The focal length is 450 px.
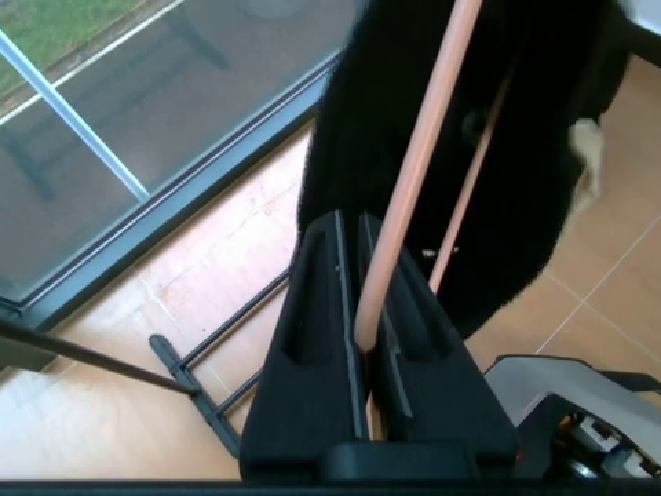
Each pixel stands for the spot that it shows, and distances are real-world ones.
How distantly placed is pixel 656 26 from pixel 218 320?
5.406 feet

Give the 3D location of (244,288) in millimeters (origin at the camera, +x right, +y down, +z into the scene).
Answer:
(-242, 113, 1261)

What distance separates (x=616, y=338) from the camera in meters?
1.149

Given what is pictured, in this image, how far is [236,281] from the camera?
1.273 meters

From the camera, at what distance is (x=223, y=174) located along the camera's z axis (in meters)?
1.358

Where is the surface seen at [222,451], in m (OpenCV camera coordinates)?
(-0.263, 0.495, 1.081)

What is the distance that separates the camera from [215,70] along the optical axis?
3.831 ft

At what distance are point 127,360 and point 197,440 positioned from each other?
292mm

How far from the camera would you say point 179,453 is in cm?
108.3

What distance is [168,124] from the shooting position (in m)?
1.193

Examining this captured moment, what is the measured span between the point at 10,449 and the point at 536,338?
4.538ft

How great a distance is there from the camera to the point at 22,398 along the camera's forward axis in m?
1.165

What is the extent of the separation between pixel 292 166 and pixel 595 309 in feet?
3.142

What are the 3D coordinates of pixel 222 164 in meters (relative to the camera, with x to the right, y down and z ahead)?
(-0.333, -0.259, 1.376)

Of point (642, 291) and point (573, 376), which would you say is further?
point (642, 291)

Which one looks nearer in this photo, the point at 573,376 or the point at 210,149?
the point at 573,376

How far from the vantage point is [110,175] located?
3.876 feet

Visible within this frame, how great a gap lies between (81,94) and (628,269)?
1442mm

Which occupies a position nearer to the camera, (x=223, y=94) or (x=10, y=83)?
(x=10, y=83)

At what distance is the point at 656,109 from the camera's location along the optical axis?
4.805 ft

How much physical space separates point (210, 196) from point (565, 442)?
1.100 meters
